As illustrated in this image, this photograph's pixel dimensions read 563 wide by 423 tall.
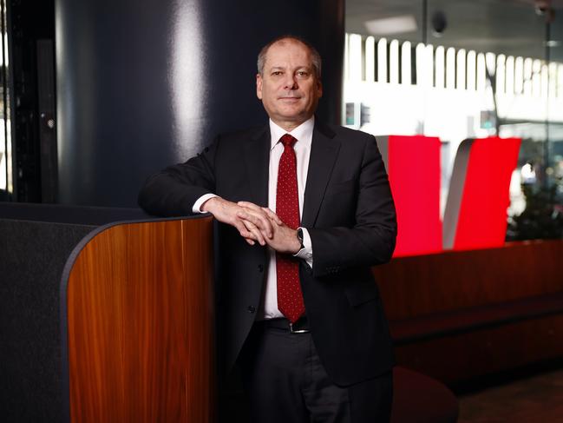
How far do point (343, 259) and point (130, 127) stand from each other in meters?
1.34

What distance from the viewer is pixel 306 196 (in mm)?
2113

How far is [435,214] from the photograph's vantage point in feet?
16.4

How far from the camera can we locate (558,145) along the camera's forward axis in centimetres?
892

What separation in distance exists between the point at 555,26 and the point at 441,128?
297cm

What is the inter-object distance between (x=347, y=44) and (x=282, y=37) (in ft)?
15.4

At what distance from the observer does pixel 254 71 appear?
2.97 metres

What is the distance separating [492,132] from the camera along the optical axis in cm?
803

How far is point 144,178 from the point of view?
3.00 meters

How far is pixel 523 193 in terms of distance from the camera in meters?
6.59

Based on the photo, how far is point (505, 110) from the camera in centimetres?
823

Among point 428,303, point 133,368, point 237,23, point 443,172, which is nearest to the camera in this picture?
point 133,368

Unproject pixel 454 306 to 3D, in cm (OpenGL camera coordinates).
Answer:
(125, -68, -524)

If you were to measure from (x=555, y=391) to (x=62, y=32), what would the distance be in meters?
4.00

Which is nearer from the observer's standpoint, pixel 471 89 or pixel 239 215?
pixel 239 215

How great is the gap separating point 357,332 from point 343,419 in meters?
0.26

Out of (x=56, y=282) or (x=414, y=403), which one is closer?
(x=56, y=282)

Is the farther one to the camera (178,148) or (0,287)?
(178,148)

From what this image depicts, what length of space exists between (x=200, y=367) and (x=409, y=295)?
10.3 ft

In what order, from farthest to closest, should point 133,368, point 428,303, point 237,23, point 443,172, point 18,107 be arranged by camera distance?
point 443,172 > point 428,303 > point 18,107 > point 237,23 > point 133,368

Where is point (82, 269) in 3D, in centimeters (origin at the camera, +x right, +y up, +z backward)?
(-48, -14, -175)

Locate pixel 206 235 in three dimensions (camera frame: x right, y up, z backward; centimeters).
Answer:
(-21, -7, -206)

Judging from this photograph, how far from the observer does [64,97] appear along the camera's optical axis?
3156 millimetres
